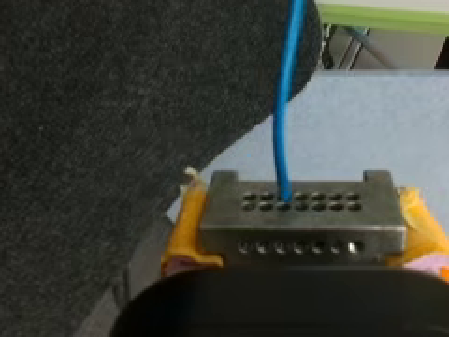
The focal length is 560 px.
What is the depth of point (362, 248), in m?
0.111
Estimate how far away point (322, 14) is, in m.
0.483
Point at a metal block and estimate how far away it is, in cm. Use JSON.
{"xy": [339, 227], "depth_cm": 10.8}
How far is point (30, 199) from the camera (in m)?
0.381
